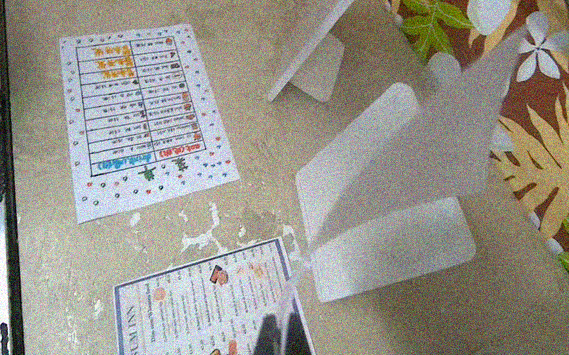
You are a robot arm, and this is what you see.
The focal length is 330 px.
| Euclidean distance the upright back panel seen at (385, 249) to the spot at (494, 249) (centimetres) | 29.3 |
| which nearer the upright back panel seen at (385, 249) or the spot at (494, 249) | upright back panel seen at (385, 249) |
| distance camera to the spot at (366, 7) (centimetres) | 70.3 |
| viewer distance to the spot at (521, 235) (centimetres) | 55.1 |
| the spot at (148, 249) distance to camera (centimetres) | 41.7 |
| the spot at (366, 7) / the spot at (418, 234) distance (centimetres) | 56.5 |
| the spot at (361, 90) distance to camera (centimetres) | 59.9 |
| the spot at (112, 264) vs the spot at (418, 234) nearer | spot at (418, 234) |
